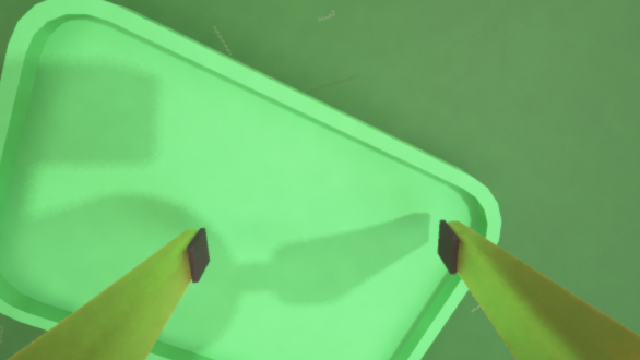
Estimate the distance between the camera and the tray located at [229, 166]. The depth of the tray located at [229, 166] is 0.140m.
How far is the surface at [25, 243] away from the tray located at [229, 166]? The distance separating the surface at [25, 243] and the tray located at [229, 166] is roughly 0.088m.
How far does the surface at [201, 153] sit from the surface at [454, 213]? The real-world distance between the surface at [454, 213] and the surface at [201, 153] is approximately 0.103m.
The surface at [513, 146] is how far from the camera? The z-distance from the camera to the surface at [513, 146] is 0.145m.
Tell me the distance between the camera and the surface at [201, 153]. From where the picture was taken, the surface at [201, 153] is about 0.138m away.
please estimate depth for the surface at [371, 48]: The surface at [371, 48] sits 0.132m from the camera.
